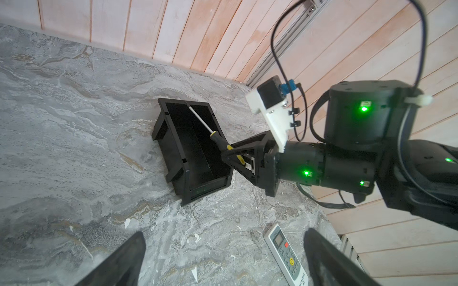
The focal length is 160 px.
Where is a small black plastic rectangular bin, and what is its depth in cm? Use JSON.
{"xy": [199, 174], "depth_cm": 35.2}
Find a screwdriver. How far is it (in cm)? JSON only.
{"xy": [223, 145], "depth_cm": 28.4}
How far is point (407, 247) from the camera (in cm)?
48.7
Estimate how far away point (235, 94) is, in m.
0.636
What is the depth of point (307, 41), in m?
0.601
